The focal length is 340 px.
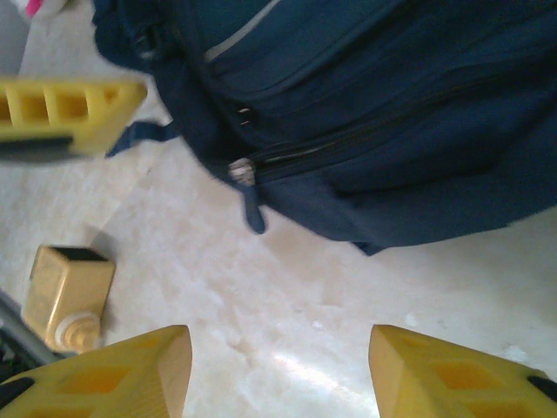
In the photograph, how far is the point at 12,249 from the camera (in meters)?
0.455

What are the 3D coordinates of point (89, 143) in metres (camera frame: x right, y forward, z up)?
(-0.072, 0.130, 0.026)

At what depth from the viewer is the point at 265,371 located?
0.734 feet

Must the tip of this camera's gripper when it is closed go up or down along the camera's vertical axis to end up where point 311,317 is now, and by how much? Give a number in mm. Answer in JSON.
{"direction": "down", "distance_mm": 30}

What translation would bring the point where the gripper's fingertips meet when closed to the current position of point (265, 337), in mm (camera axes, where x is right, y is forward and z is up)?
(-10, 134, -48)

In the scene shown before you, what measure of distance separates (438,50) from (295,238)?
5.27 inches

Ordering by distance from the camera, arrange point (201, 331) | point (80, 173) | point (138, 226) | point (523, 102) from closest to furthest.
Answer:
point (523, 102), point (201, 331), point (138, 226), point (80, 173)

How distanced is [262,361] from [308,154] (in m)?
0.149

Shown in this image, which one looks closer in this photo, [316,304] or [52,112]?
[52,112]

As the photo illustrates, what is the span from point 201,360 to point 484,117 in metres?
0.236

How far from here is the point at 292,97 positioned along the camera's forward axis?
0.170 metres

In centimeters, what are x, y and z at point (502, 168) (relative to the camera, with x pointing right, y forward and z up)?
(7.5, 11.4, 1.5)

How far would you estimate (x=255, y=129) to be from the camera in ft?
0.641

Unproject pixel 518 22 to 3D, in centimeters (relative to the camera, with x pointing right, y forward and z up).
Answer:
(8.1, 11.4, 6.4)

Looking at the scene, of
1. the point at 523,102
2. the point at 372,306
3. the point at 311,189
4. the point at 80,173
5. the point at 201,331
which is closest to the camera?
the point at 523,102

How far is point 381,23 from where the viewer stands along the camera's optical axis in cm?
14.6

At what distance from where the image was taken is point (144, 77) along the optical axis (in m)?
0.347

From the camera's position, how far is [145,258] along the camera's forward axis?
0.304 meters

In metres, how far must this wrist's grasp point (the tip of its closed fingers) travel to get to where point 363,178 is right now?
0.075

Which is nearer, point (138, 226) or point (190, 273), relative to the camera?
point (190, 273)

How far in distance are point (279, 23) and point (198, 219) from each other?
15.7 cm

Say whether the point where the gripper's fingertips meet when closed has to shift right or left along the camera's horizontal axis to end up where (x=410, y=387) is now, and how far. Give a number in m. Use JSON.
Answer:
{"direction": "right", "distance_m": 0.026}

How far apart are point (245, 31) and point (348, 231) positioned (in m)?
0.125

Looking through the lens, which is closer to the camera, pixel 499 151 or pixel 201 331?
pixel 499 151

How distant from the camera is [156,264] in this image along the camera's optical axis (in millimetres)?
296

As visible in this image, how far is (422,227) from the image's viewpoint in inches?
5.18

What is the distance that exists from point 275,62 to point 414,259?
0.420 ft
